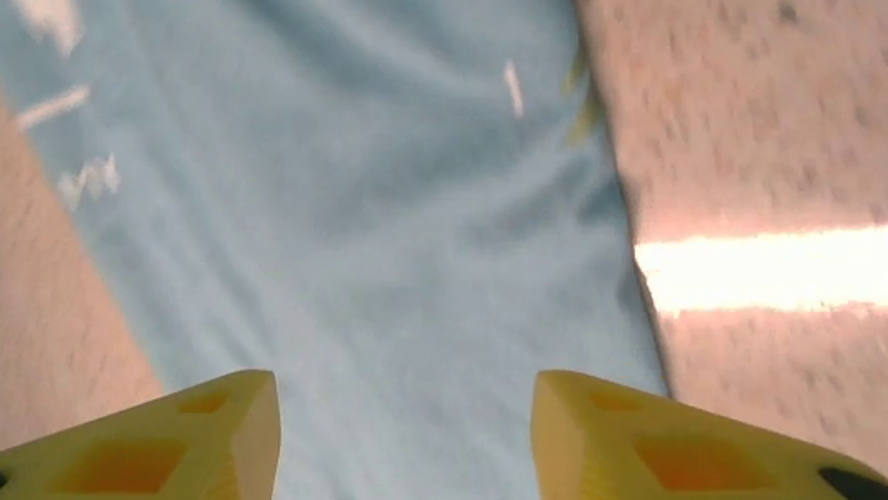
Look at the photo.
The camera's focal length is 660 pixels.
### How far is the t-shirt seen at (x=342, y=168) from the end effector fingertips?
11.0 cm

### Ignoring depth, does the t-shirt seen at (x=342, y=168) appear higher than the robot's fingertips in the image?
yes

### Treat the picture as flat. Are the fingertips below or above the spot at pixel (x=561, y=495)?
above

